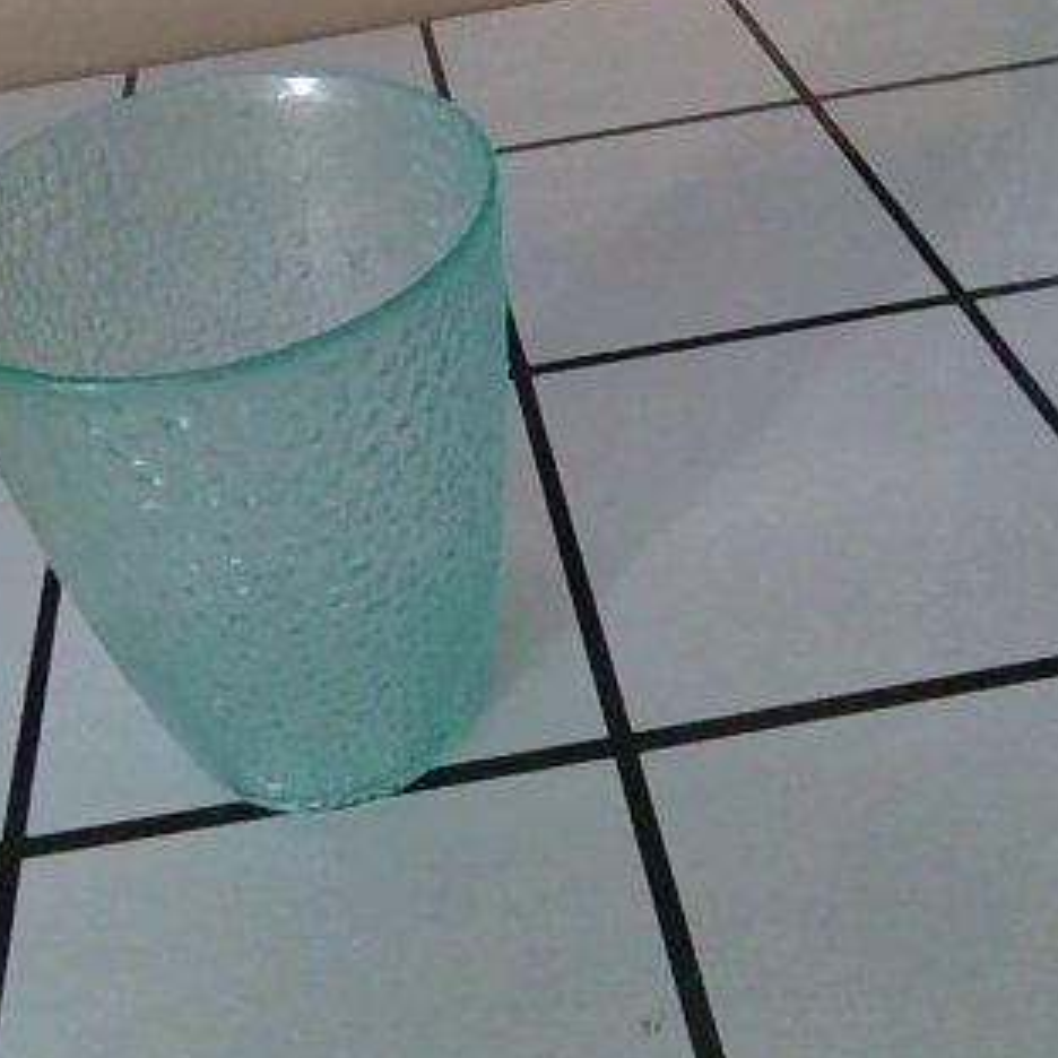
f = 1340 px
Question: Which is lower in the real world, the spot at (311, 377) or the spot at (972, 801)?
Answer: The spot at (972, 801).

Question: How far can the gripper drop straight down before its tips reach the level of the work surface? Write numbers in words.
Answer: Ten centimetres.

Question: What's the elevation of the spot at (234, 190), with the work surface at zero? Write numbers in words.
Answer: Eight centimetres.

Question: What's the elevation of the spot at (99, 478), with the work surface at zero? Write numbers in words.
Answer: Eight centimetres.

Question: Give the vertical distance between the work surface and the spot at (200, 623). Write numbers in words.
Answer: Five centimetres.

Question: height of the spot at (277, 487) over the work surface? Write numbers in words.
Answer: Eight centimetres.

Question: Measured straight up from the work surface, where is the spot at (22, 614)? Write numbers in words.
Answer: Zero centimetres.

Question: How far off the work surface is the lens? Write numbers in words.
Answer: Eighteen centimetres.

